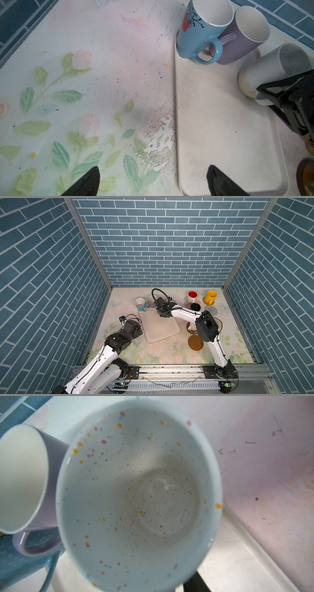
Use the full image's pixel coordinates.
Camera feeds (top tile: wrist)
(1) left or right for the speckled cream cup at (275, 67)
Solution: right
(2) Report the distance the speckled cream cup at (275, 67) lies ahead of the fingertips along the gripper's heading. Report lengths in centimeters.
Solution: 15.7
